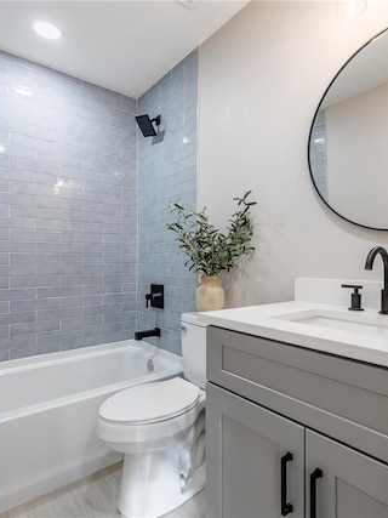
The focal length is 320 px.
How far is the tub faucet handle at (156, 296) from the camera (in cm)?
247.4
